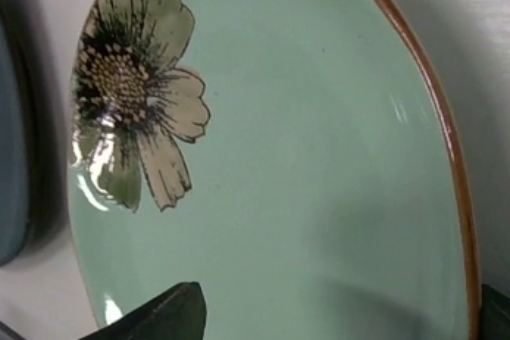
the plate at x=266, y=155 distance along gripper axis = 5.3 cm
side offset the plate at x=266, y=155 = 2.1 cm left
